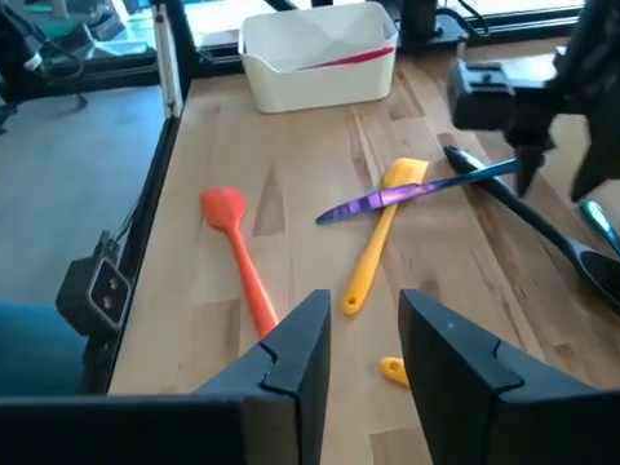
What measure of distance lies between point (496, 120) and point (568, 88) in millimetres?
47

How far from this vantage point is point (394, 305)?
0.331 m

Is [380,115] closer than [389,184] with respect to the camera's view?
No

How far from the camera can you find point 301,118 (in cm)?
54.0

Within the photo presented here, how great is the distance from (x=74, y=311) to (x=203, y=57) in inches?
18.21

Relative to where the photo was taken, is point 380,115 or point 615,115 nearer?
point 615,115

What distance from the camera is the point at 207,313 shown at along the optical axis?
346 mm

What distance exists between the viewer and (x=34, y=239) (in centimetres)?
164.7

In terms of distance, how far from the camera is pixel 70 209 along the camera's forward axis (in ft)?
5.755

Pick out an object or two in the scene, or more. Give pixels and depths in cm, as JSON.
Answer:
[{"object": "orange spatula", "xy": [239, 253], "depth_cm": 38.1}, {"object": "iridescent purple utensil", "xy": [407, 194], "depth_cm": 40.2}, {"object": "yellow spatula", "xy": [377, 229], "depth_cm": 38.1}]

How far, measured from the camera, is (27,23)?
61.1 cm

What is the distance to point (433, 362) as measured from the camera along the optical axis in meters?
0.079

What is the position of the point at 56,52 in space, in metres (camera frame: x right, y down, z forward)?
(-0.402, -0.286, 0.674)

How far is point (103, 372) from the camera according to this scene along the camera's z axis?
31.8cm

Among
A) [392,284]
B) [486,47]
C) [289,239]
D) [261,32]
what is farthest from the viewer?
[486,47]

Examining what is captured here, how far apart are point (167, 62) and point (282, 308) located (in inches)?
16.13

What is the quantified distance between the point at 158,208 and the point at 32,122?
2425mm

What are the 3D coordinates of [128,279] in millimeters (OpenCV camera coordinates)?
(-162, 42, 380)
